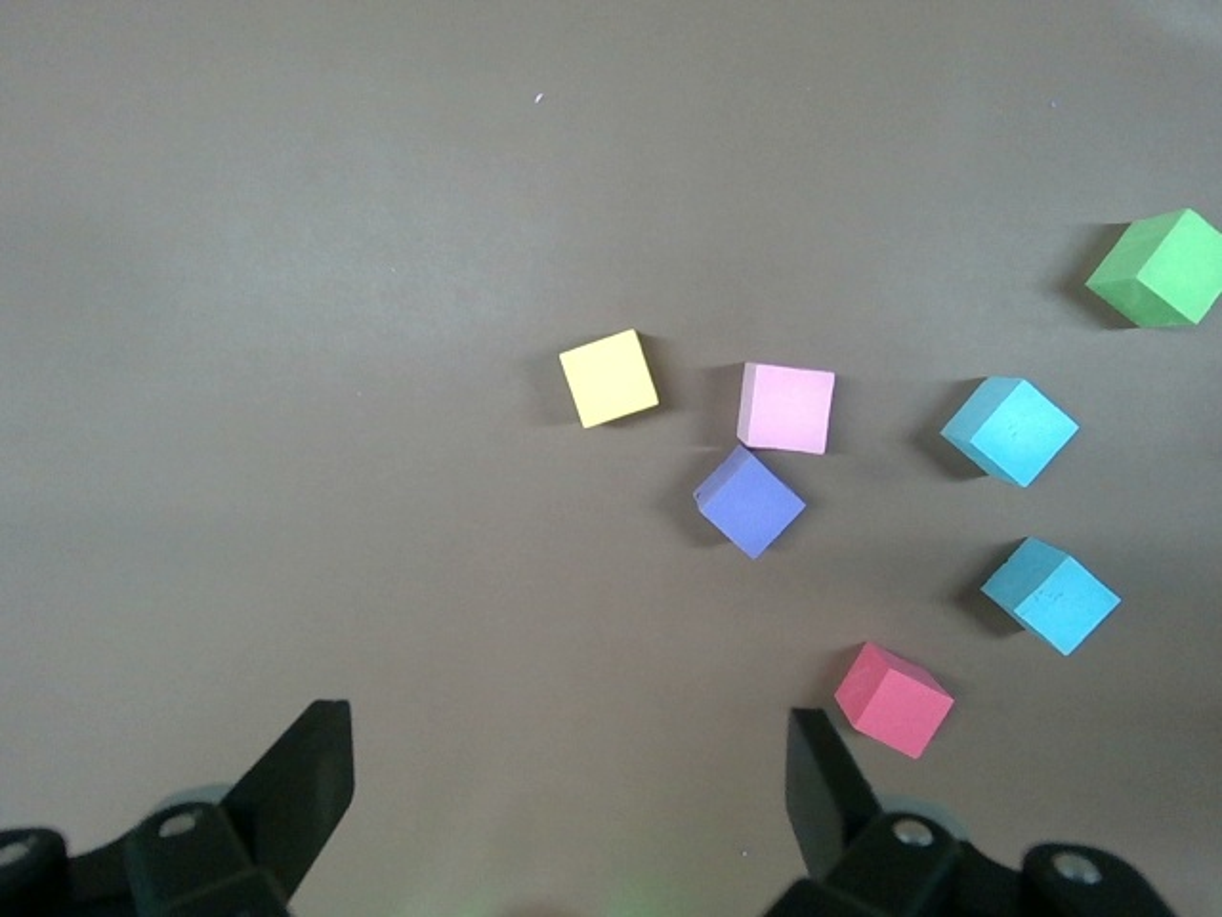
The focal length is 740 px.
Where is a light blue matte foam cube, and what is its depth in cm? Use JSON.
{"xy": [1051, 593], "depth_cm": 58.0}
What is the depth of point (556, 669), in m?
0.662
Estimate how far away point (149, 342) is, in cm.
62.6
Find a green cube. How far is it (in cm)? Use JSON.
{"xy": [1159, 277], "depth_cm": 54.0}
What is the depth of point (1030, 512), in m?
0.631
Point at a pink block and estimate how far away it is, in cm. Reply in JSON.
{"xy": [888, 696], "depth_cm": 59.8}
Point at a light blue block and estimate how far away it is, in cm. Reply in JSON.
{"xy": [1007, 428], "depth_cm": 56.1}
